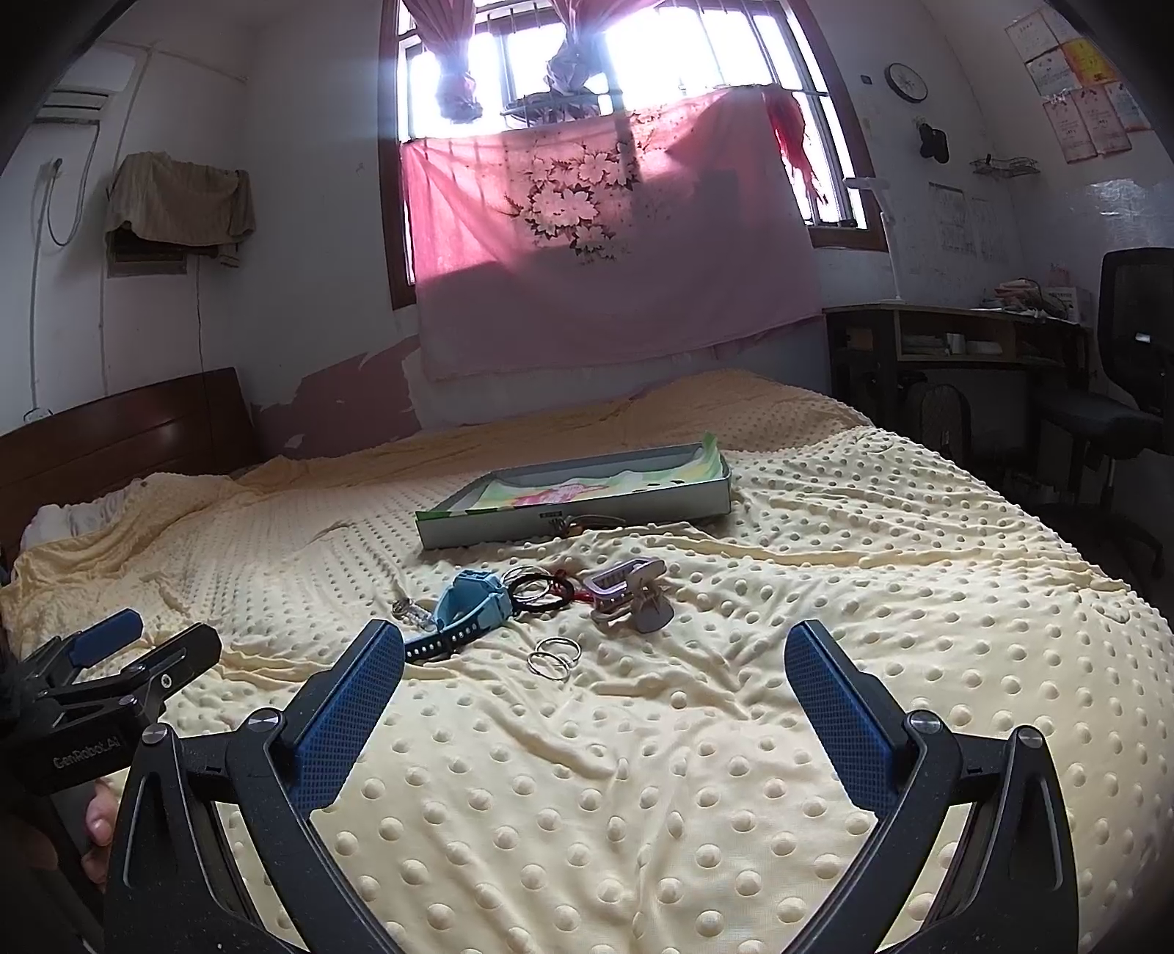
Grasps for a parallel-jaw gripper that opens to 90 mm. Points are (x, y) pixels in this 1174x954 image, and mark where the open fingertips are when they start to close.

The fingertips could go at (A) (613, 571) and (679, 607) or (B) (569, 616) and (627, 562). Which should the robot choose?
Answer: A

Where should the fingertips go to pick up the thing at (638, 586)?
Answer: [[577, 602], [674, 582]]

